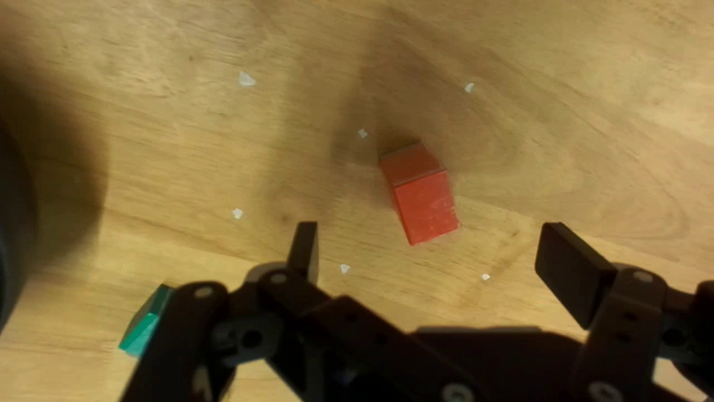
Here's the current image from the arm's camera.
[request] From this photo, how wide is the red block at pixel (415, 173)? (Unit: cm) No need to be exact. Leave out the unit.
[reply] 3
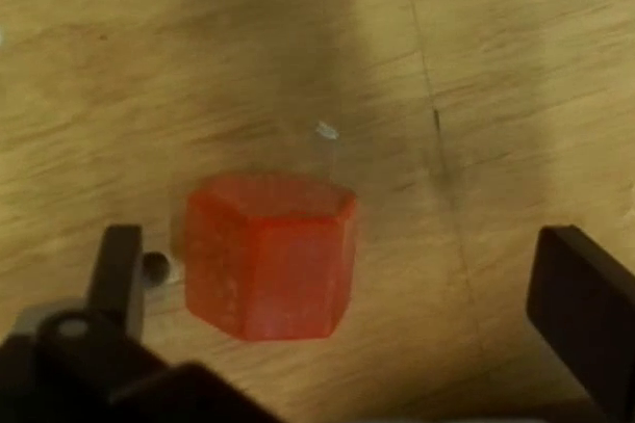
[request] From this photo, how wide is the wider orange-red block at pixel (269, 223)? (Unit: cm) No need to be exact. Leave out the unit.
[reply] 4
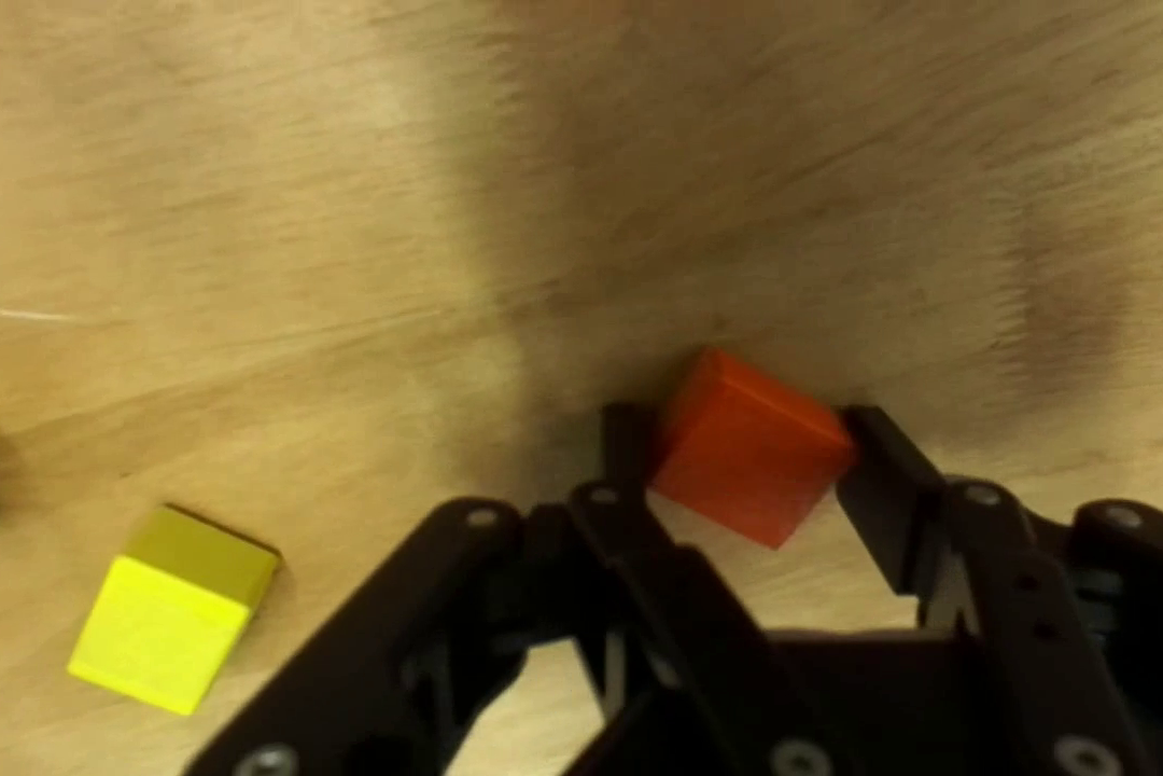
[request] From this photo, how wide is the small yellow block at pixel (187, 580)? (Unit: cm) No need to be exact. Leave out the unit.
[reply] 3
